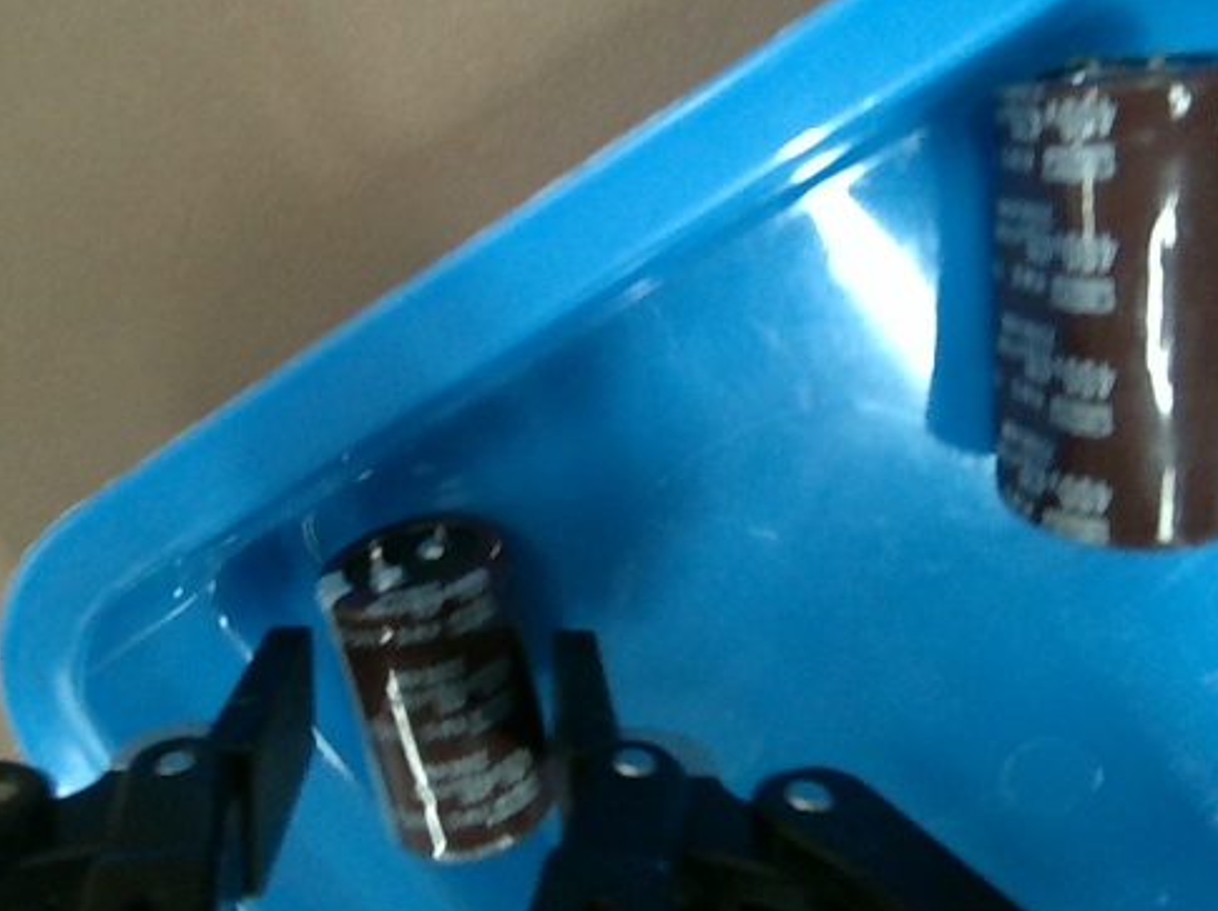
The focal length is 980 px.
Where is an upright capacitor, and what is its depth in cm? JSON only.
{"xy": [443, 713], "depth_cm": 13.9}
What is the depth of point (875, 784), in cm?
17.0
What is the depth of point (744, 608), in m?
0.16
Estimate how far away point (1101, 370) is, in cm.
12.3
